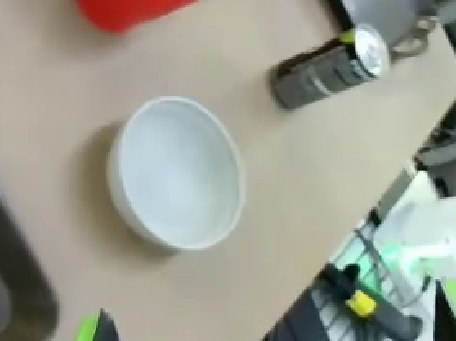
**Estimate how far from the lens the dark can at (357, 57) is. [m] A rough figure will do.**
0.53 m.

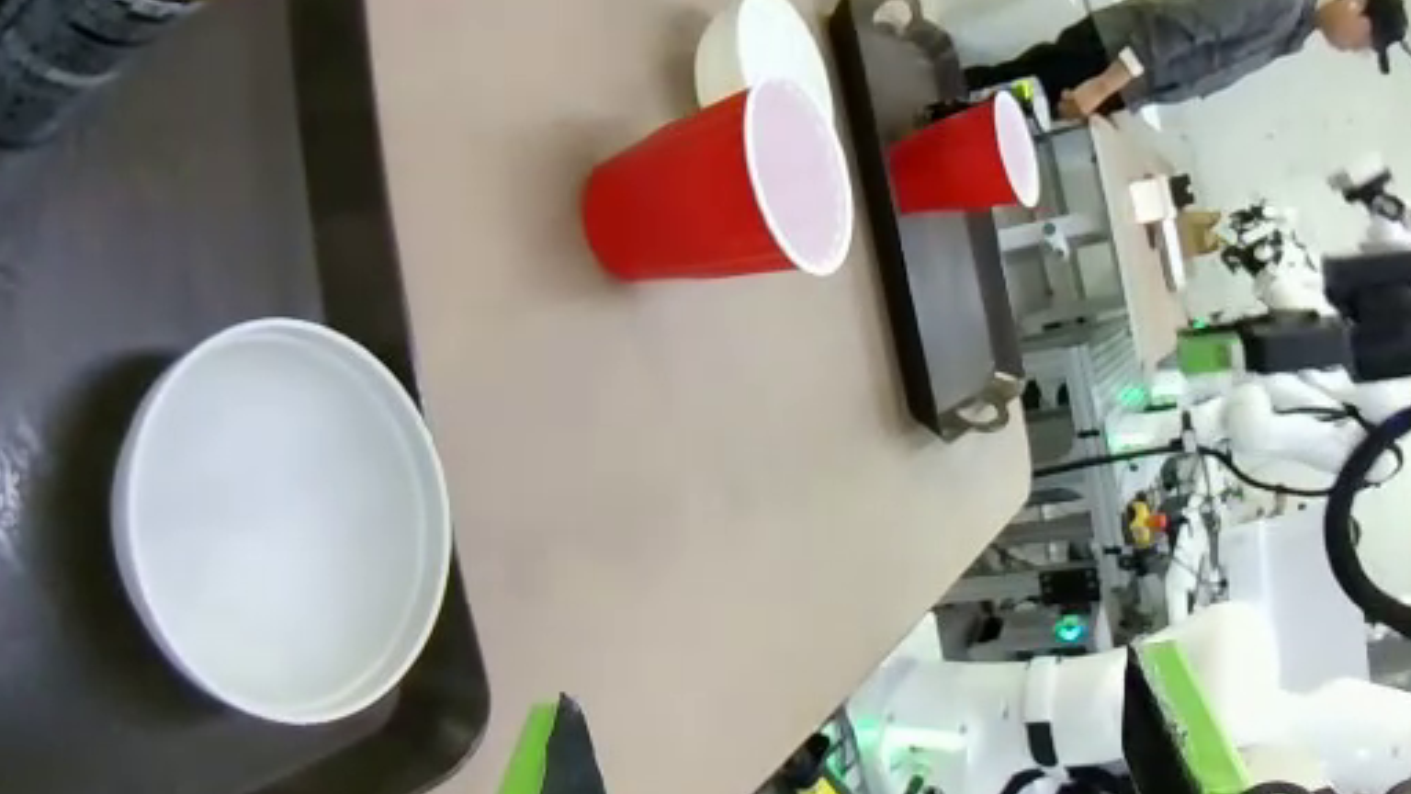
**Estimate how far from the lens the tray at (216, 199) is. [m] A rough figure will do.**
0.30 m.

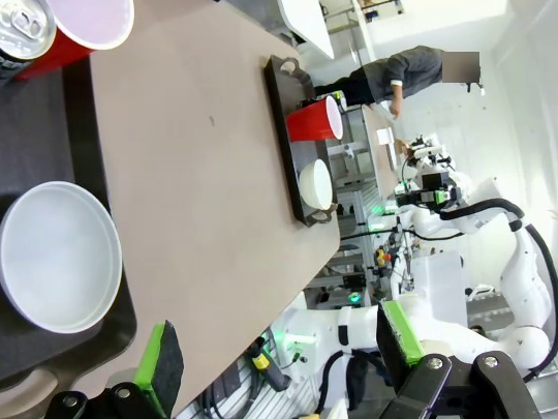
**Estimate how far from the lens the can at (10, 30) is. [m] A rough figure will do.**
0.18 m.

